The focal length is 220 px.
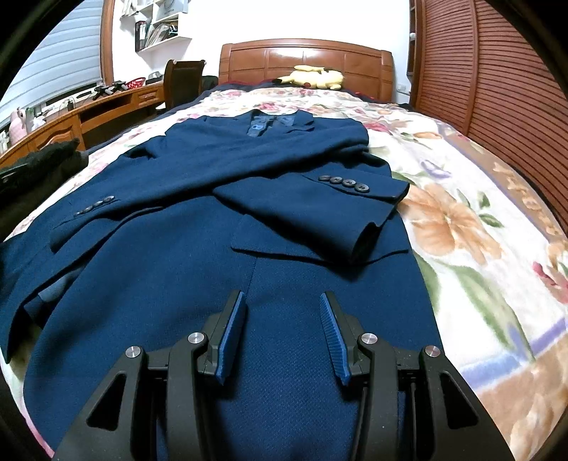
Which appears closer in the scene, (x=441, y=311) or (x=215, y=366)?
(x=215, y=366)

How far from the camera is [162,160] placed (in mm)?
263

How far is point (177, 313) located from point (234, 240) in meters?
0.064

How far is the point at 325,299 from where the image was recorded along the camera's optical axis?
0.100m

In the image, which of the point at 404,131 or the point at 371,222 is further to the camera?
the point at 404,131

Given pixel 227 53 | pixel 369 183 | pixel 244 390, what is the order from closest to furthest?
pixel 244 390, pixel 369 183, pixel 227 53

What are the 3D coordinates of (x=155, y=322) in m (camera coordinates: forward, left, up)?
(0.098, 0.067, -0.044)

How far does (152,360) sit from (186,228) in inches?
4.39

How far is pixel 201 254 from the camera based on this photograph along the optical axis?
0.139m

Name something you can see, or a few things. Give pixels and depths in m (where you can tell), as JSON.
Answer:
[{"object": "wooden headboard", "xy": [305, 58], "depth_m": 1.234}, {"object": "floral blanket", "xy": [461, 212]}]

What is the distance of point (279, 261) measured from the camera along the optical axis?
137 mm

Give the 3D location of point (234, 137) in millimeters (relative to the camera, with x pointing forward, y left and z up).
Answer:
(312, 74, 152)

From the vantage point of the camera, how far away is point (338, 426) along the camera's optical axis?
62mm

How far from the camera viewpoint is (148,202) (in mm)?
174

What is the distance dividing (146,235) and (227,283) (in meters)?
0.076

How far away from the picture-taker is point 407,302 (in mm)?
107

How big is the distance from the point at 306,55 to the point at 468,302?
5.774 feet

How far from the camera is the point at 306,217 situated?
0.141 metres
